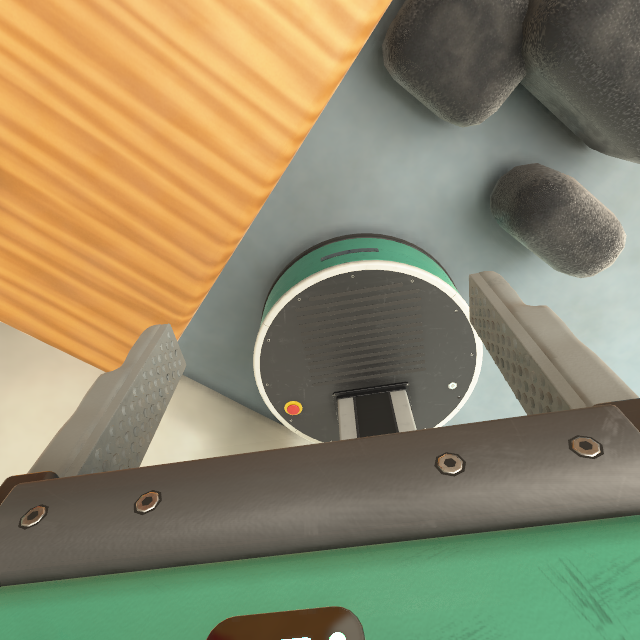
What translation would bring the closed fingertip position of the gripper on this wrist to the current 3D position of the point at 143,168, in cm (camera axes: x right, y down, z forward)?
(-16.5, -14.2, 24.2)

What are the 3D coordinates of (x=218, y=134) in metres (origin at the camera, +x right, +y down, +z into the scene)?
(-0.092, -0.167, 0.393)

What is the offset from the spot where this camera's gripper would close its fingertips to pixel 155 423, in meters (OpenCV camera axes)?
(-0.053, 0.033, -0.023)

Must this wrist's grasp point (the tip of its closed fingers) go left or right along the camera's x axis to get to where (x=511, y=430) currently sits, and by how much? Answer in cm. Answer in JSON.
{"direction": "right", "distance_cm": 3.2}

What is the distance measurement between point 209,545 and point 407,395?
108.6 cm

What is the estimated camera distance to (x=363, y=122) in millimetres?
1065

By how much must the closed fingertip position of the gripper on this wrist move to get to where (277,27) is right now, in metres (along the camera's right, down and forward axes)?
(-0.034, -0.238, 0.189)

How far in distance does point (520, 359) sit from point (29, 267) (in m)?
0.497

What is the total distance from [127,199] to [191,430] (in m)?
0.985

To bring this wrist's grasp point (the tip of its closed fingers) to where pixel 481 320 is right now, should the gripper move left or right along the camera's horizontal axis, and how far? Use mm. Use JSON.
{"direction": "right", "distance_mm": 55}

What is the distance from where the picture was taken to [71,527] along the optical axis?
0.235 feet

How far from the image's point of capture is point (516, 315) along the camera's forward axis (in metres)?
0.125

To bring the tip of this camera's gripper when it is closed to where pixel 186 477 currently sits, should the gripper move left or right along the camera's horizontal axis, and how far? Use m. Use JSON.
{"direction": "left", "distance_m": 0.023}

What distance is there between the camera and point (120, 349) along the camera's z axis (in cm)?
50.5

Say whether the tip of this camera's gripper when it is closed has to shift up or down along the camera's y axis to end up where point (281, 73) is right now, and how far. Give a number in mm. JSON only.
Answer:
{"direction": "up", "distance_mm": 210}

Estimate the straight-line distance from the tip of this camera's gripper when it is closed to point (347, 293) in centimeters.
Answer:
83.1

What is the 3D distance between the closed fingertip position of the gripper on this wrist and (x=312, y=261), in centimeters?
91.0

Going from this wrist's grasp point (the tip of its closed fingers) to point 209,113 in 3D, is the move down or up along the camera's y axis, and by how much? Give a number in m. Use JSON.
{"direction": "up", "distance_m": 0.183}

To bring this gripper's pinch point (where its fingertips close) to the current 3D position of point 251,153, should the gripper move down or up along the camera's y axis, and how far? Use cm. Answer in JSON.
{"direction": "up", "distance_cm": 15.4}

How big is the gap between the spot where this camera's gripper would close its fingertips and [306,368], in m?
0.937
